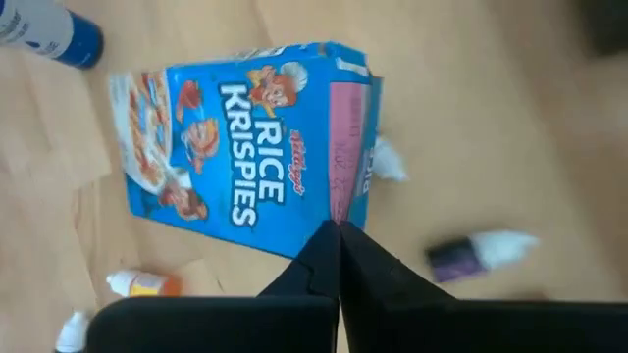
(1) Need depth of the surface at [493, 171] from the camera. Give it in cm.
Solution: 16.4 cm.
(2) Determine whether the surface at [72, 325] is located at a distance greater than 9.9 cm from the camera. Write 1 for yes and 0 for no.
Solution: 1
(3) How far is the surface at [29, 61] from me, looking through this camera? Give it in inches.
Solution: 9.5 in.
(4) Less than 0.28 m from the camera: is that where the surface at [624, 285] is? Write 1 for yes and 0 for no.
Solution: 1
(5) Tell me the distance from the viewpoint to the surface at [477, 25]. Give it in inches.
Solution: 6.5 in.
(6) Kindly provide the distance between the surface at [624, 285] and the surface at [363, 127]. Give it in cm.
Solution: 15.3 cm.
